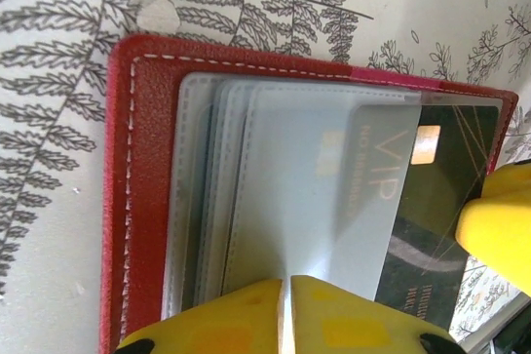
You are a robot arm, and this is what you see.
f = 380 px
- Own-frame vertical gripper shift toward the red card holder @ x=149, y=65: Up
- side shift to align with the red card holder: Left by 0.9 inches
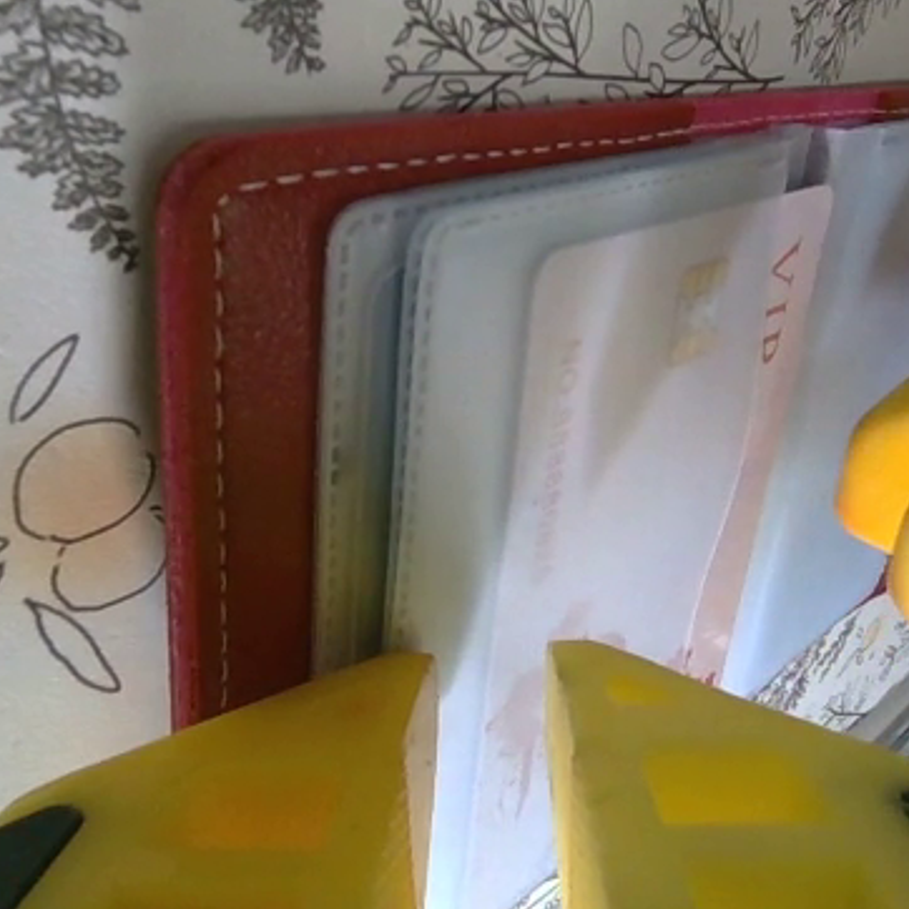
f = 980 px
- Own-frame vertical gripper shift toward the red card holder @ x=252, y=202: Up
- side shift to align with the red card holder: Left by 0.7 inches
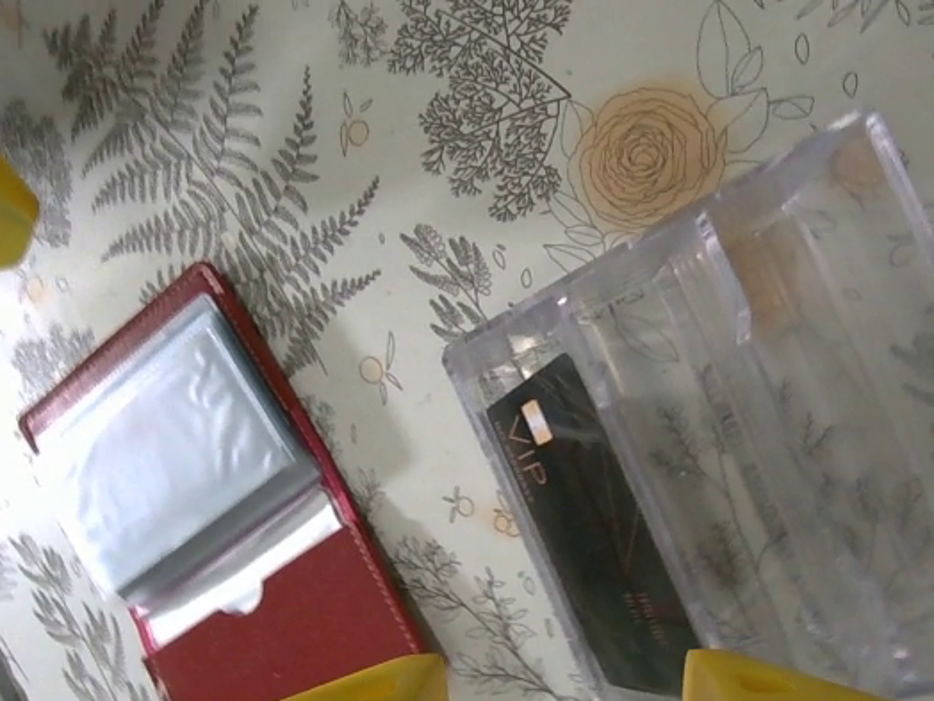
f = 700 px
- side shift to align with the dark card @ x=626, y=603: Right by 0.6 inches
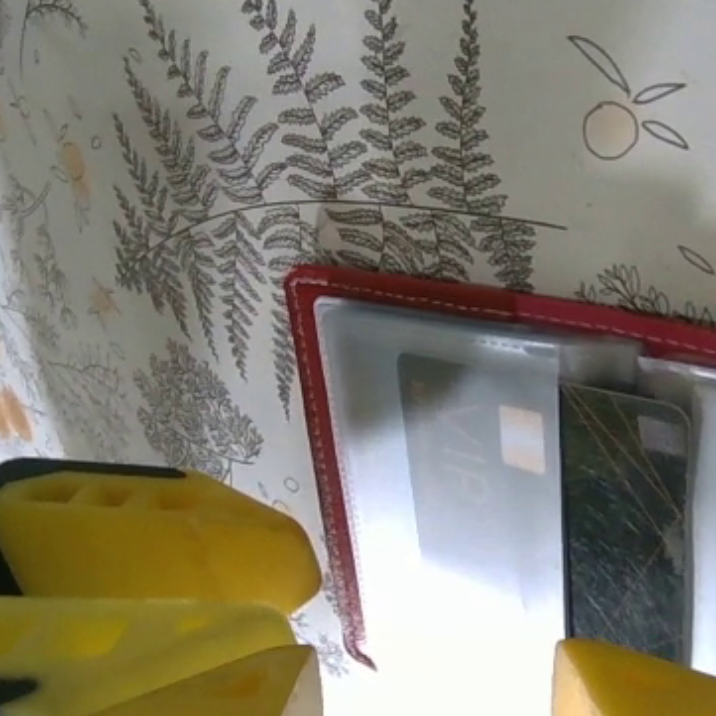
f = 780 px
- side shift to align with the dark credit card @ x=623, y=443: Right by 1.1 inches
